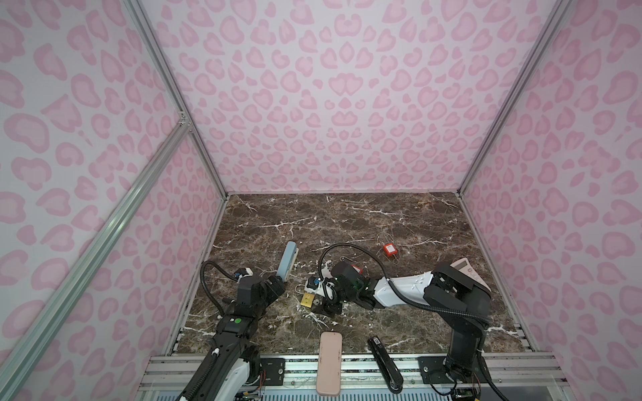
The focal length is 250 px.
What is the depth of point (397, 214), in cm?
114.3
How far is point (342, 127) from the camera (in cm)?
100.9
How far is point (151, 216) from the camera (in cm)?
79.4
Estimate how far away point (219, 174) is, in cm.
118.5
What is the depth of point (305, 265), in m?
0.98
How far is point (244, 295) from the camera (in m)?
0.64
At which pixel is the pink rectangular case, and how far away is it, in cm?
(329, 371), 72.4 cm
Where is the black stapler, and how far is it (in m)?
(393, 378), 0.690 m
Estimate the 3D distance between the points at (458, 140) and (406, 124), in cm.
24.9
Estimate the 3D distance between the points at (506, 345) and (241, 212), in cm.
112.2
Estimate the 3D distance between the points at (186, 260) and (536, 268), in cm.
126.3
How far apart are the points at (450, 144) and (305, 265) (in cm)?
79.5
